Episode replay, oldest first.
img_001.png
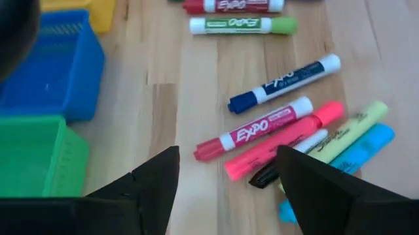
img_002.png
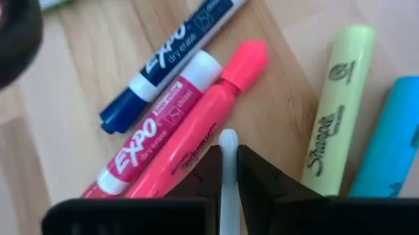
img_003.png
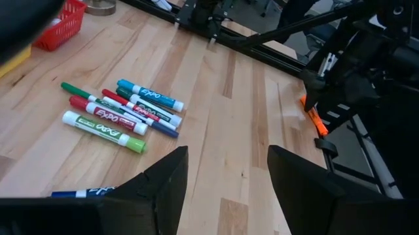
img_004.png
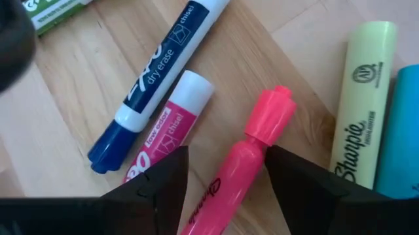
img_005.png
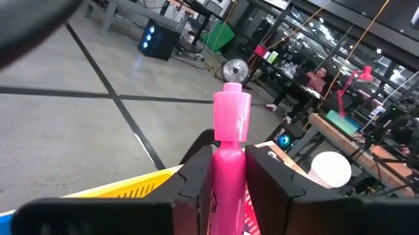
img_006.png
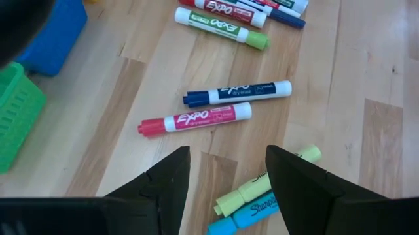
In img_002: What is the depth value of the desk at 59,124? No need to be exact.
6 inches

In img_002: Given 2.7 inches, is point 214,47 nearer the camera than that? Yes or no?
no

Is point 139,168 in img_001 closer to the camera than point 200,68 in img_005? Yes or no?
yes

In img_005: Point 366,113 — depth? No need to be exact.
106 inches

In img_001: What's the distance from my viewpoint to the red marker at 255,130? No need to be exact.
8 inches

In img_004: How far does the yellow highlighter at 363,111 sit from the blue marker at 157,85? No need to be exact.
4 inches

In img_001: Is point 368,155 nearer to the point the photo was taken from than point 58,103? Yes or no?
yes

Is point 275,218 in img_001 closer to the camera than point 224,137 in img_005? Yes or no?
no

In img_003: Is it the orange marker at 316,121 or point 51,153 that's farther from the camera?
the orange marker at 316,121

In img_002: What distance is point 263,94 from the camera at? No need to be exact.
5 inches

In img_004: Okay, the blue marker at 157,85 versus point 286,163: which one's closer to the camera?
point 286,163

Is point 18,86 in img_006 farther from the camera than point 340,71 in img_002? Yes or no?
yes

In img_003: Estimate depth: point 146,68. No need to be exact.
17 inches

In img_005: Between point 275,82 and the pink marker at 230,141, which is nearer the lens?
the pink marker at 230,141

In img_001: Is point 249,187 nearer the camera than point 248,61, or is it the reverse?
point 249,187

